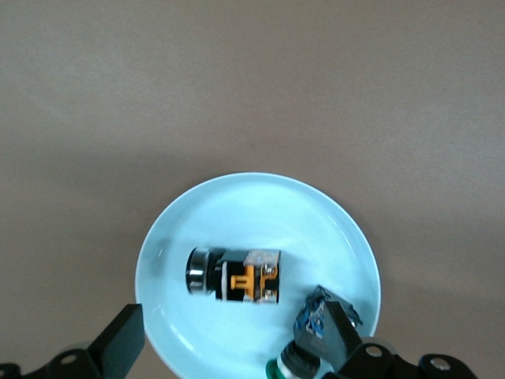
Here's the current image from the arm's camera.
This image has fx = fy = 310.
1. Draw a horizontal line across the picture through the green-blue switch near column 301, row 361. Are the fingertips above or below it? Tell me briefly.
The fingertips appear above the green-blue switch near column 301, row 361 in the picture.
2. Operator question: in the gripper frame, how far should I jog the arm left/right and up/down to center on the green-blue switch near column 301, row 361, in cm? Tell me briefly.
You'd move 4.4 cm to the right and 6.4 cm down.
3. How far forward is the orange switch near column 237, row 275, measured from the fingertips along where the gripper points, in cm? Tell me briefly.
4.6 cm or so.
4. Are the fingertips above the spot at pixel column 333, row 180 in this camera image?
No.
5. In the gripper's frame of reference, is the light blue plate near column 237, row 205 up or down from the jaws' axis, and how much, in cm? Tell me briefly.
Go 4.6 cm up.
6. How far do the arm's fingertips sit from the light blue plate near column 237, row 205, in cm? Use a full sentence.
The fingertips are 9.0 cm from the light blue plate near column 237, row 205.
